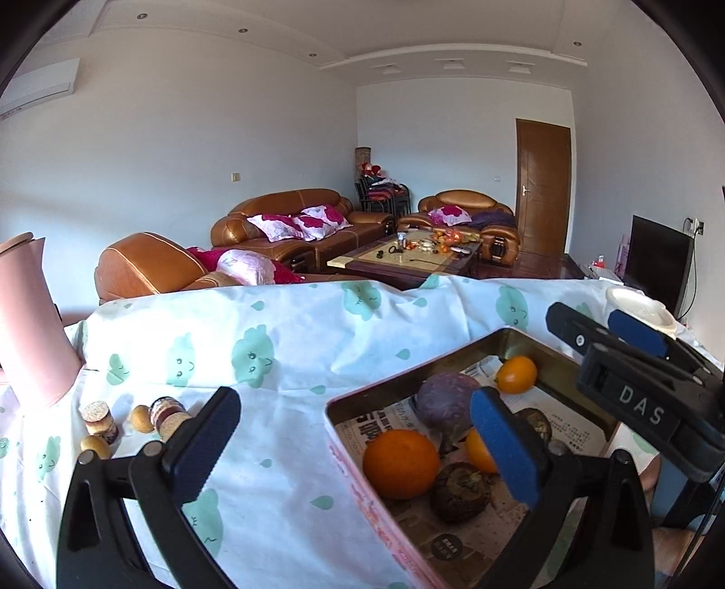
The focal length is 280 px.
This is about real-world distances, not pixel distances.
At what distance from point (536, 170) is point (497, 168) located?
63.3 cm

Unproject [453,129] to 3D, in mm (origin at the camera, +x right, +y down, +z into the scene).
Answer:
(1510, -2731, 3355)

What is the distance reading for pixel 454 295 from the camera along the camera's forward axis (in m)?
0.282

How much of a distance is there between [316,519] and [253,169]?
3133 millimetres

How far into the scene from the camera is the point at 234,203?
8.185ft

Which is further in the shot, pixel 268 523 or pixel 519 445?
pixel 268 523

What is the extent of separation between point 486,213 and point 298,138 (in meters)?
2.619

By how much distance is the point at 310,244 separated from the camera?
7.466 feet

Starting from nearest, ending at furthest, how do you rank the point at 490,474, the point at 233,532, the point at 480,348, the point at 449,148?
1. the point at 233,532
2. the point at 490,474
3. the point at 480,348
4. the point at 449,148

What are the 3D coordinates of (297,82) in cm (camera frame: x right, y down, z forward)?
(-73.5, -298.5, 266.4)

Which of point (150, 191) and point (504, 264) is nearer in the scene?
point (150, 191)

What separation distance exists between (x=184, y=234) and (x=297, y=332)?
8.072ft

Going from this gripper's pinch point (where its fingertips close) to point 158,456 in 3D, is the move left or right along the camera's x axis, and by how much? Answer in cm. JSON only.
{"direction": "left", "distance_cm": 5.5}

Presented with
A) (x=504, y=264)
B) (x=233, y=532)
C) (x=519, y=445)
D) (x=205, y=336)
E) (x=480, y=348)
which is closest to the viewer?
(x=519, y=445)

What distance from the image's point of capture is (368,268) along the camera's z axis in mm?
1577

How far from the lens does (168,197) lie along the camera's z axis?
1855 mm

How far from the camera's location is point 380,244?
204.5 cm

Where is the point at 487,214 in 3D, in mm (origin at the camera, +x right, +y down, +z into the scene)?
(1728, -1246, 3150)

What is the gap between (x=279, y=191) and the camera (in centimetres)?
297.2

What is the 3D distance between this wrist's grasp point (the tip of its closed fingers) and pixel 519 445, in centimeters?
8.3

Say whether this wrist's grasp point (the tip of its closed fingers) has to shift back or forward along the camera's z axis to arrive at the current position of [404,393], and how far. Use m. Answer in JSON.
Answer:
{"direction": "forward", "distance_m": 0.078}

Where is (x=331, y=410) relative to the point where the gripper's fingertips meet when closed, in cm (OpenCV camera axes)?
(-1.4, 3.0, 4.1)

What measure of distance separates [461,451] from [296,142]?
368.4 cm

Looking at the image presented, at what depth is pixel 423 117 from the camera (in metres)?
3.462

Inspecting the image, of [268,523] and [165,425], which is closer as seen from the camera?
[268,523]

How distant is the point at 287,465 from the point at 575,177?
4.725 m

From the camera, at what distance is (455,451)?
0.173 meters
